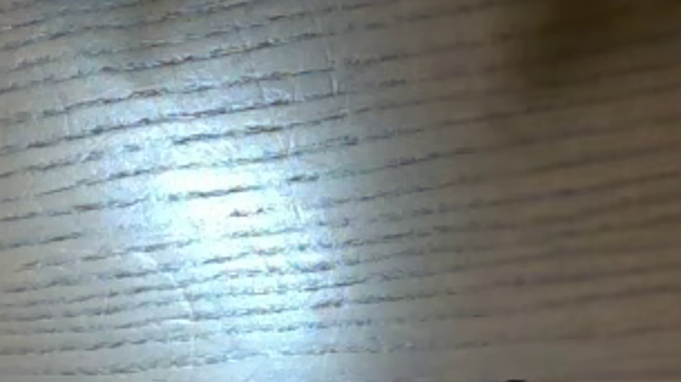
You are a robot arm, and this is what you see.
How far off is point (512,121) from point (242,41)?
[A] 7.2 inches [B] 1.9 inches [C] 3.8 inches
[B] 1.9 inches
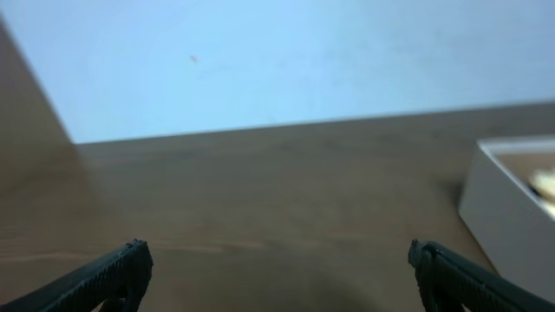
How far off is point (29,243) from point (225,230)?
[A] 22.3 inches [B] 11.3 inches [C] 5.7 inches
[B] 11.3 inches
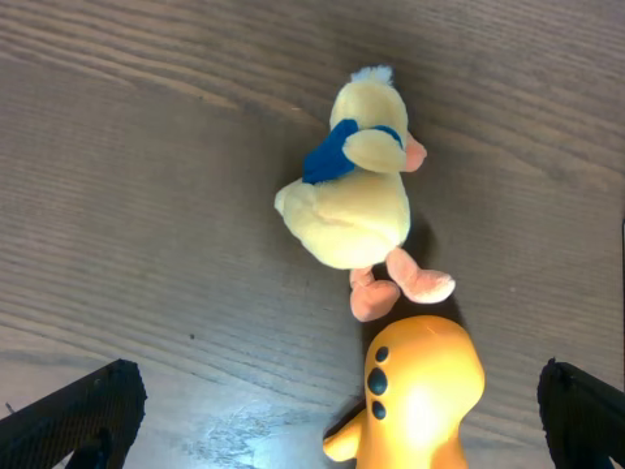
How far off is point (485,97) from point (352,29)?
[A] 4.2 inches [B] 8.3 inches
[A] 4.2 inches
